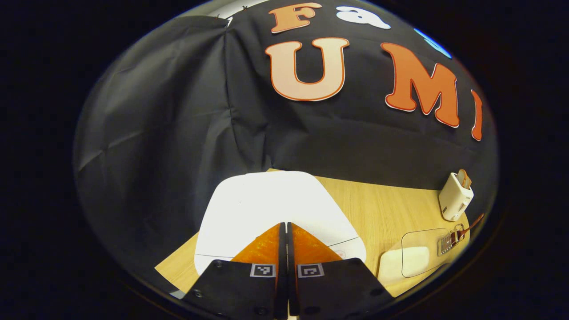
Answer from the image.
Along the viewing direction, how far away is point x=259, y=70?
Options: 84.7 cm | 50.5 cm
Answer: 50.5 cm
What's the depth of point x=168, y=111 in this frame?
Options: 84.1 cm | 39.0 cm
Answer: 39.0 cm
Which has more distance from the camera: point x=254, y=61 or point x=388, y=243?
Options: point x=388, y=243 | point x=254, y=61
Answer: point x=254, y=61
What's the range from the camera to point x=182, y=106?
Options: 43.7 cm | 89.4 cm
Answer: 43.7 cm
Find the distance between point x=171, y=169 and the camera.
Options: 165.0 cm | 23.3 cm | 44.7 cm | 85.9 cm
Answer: 44.7 cm
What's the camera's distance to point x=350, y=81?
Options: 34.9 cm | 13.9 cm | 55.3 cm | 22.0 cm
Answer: 34.9 cm
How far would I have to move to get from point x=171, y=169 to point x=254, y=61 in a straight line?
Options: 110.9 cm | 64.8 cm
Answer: 64.8 cm
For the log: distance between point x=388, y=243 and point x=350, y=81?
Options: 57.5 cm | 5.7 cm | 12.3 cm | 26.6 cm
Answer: 57.5 cm
